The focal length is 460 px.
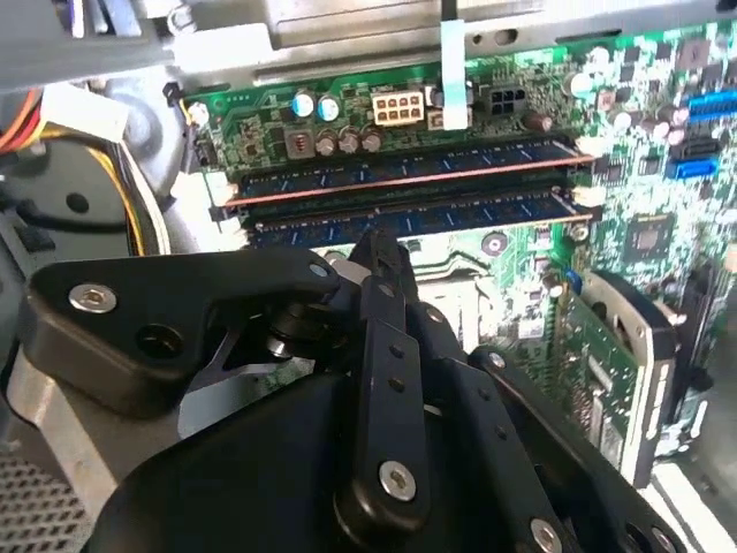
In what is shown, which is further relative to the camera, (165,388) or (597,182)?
(597,182)

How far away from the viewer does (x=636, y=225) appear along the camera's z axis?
0.21m

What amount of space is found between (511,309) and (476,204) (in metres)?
0.07

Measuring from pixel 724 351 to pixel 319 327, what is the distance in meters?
0.24

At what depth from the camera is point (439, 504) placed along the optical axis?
7.0 cm

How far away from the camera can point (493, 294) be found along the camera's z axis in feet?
0.74

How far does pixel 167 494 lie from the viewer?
2.08 inches

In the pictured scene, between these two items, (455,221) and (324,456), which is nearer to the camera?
(324,456)

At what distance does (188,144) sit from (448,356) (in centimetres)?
14.0

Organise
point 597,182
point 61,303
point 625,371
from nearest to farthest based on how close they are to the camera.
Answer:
1. point 61,303
2. point 625,371
3. point 597,182

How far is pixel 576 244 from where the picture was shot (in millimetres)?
212

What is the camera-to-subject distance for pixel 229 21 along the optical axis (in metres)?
0.18

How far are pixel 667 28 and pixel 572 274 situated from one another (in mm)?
104

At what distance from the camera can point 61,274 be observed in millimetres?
69

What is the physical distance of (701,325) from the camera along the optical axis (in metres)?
0.23

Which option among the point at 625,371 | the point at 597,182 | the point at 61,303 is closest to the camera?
the point at 61,303

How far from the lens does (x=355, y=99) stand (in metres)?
0.18

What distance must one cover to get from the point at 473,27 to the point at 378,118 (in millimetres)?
53

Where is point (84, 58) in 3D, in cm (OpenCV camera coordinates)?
(-7.6, -5.8, 12.1)

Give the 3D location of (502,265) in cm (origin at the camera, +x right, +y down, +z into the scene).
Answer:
(6.5, -0.5, 21.7)

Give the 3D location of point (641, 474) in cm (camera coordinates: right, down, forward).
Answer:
(11.4, 8.2, 18.6)

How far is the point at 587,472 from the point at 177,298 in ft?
0.27

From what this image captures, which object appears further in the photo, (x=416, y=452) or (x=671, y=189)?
(x=671, y=189)
